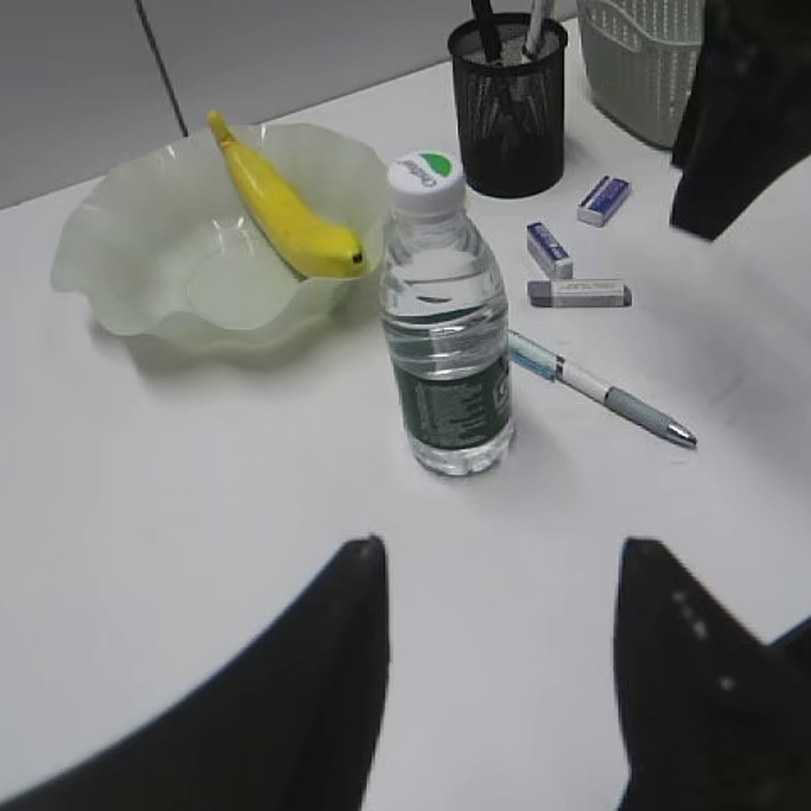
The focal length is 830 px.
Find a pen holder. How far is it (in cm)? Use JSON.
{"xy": [512, 112], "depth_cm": 55.8}
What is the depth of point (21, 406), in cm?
49.5
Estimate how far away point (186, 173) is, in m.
0.583
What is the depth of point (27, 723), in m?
0.363
